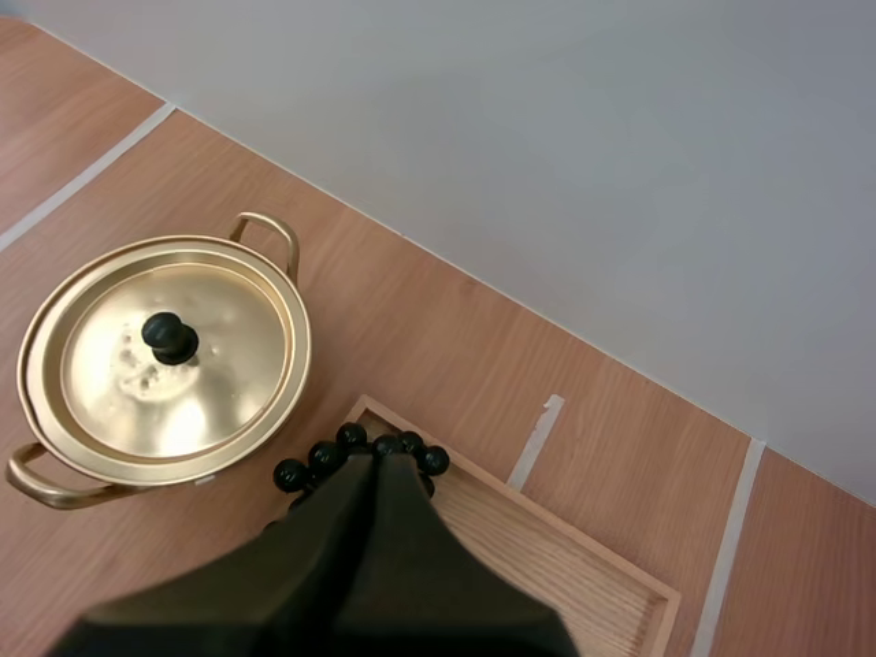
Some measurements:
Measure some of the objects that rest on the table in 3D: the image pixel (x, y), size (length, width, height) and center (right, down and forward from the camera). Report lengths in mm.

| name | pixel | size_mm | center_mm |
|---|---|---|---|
| gold pot with lid | [163, 360] | [172, 167, 99] | [-169, 23, 354] |

